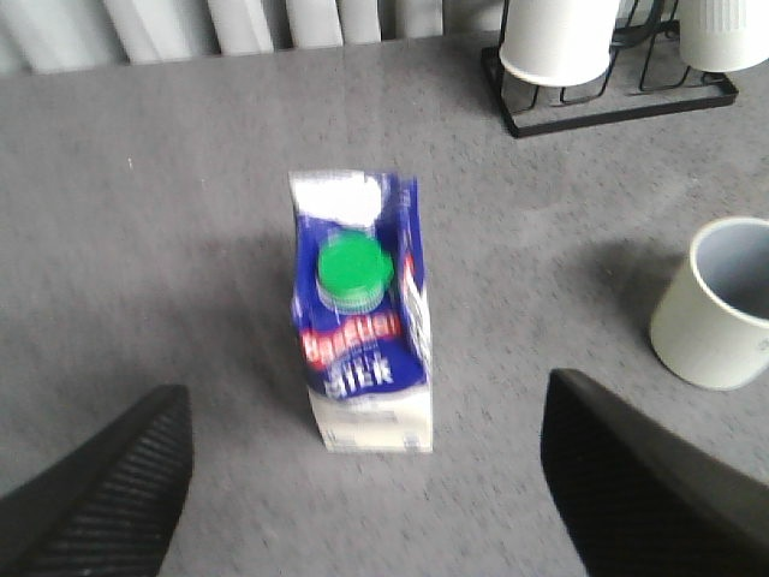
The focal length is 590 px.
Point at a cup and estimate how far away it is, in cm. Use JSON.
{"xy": [709, 329], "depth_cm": 37.8}
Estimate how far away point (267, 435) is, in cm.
42.3
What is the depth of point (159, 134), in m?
0.611
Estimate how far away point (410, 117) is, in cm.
61.0
